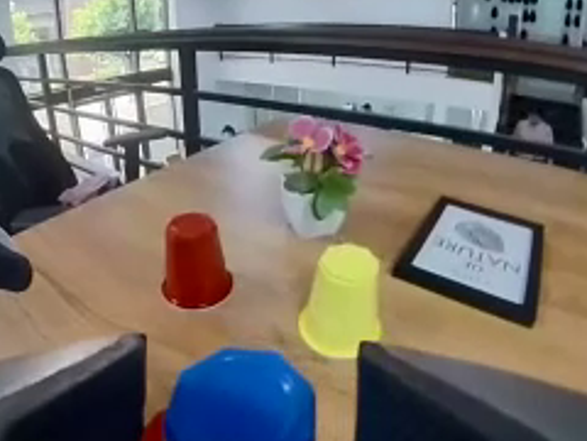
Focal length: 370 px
I want to know how far the yellow cup at (338, 314) is from the camera. Answer in a sentence.
The estimated depth of the yellow cup at (338, 314) from the camera is 281 mm.

The yellow cup at (338, 314) — how wide is it in reality? Answer in a sentence.
The yellow cup at (338, 314) has a width of 56 mm.

Compute the depth of the red cup at (199, 280) in camera coordinates. Answer in a sentence.
Looking through the camera, the red cup at (199, 280) is about 337 mm away.

Checking: how far is the red cup at (199, 280) from the yellow cup at (338, 314)? Answer in a sentence.
The real-world distance between the red cup at (199, 280) and the yellow cup at (338, 314) is approximately 132 mm.

